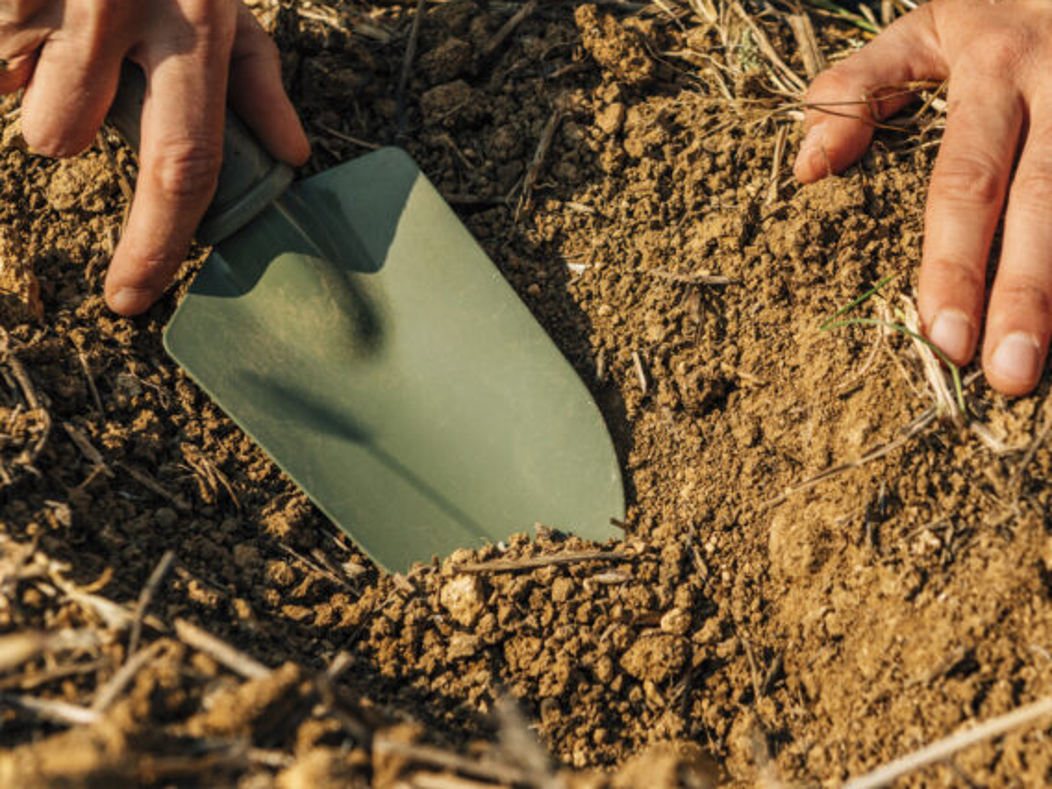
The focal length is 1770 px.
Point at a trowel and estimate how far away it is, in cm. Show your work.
Pixel: (382, 356)
Opposite edges: (117, 100), (613, 538)
Apparent size = √((613 - 117)² + (538 - 100)²) = 662 px
True size ≈ 15.5 cm
Depth = focal length · true size / apparent size = 1770 · 15.5 / 662 = 41.4 cm
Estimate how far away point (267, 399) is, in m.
0.412
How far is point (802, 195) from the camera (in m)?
0.405
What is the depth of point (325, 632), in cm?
37.6
